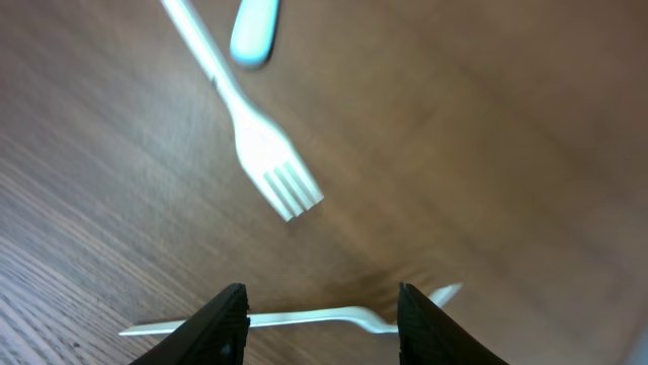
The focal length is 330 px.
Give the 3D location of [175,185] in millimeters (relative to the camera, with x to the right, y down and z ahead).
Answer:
(-76, 1, 168)

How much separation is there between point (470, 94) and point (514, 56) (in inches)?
1.79

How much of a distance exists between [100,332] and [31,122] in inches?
4.24

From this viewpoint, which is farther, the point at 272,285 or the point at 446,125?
the point at 446,125

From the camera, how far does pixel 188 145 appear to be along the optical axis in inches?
6.75

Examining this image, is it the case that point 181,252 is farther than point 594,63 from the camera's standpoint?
No

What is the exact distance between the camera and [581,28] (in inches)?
8.96

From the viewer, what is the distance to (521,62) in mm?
215

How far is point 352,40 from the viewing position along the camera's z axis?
0.196m

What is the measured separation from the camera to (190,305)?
162mm

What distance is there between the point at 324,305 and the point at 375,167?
0.262 feet

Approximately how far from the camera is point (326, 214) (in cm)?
17.9

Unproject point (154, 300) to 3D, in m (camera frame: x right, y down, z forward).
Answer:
(-0.083, 0.057, 0.159)

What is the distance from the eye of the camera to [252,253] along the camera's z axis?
0.170 meters

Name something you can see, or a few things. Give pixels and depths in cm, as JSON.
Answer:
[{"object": "white fork", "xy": [268, 167], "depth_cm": 17.5}]

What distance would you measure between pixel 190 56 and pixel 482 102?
0.575 feet

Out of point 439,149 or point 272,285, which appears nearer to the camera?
point 272,285

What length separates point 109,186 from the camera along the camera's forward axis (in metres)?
0.162
